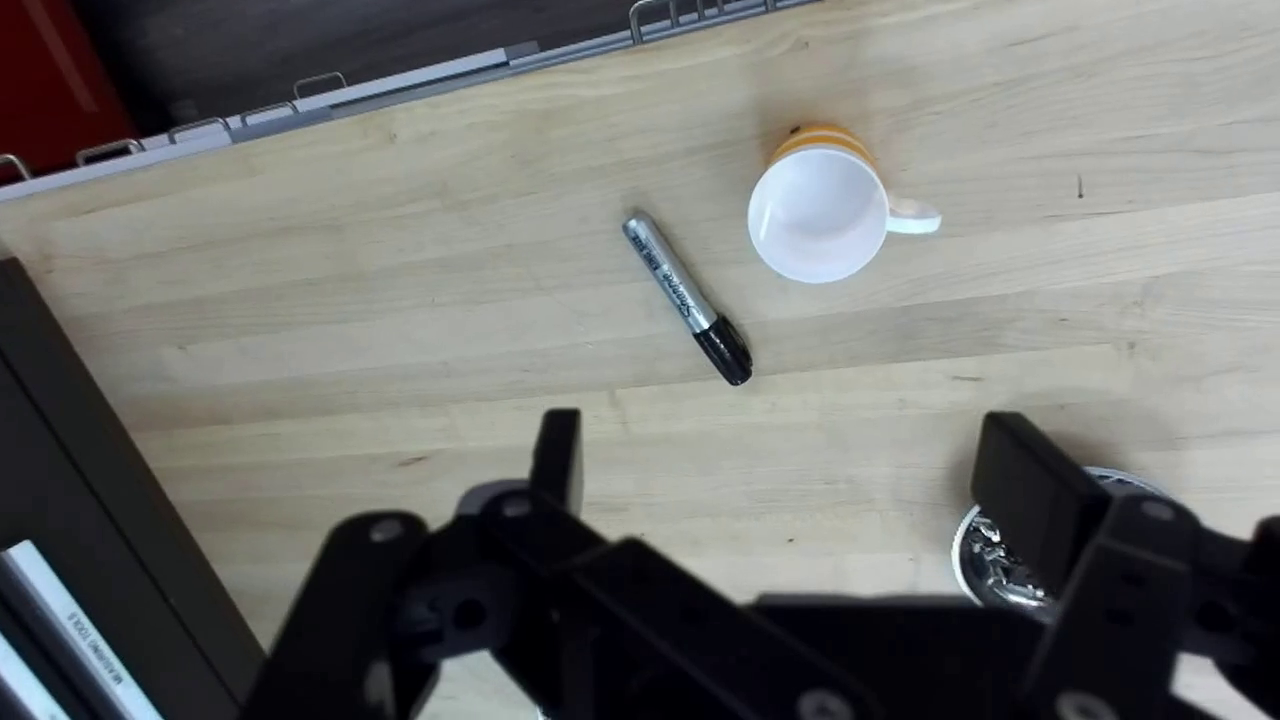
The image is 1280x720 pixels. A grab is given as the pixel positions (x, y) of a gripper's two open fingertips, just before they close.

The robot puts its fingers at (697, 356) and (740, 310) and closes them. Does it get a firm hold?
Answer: Yes

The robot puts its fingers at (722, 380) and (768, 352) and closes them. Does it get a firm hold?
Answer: No

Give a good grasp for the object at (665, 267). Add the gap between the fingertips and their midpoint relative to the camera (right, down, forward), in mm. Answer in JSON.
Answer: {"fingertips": [[669, 310], [717, 283]], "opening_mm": 41, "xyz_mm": [33, -46, 510]}

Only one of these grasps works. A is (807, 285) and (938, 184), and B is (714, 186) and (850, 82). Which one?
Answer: A

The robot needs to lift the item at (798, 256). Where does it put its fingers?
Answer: [[792, 126], [903, 242]]

